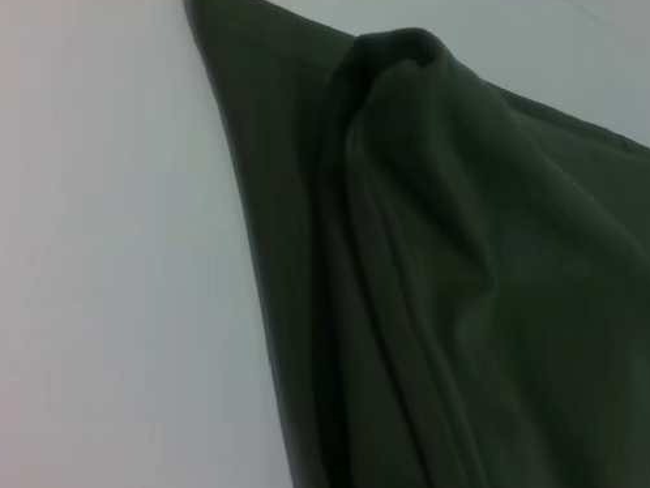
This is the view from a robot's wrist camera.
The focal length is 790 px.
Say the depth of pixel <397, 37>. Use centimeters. 30.1 centimeters
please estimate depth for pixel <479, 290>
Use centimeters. 27.3 centimeters
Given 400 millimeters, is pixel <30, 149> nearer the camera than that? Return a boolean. True
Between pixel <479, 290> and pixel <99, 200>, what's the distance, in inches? 5.4 inches
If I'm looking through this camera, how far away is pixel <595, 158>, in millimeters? 390 millimeters
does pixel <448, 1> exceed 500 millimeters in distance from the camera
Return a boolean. False
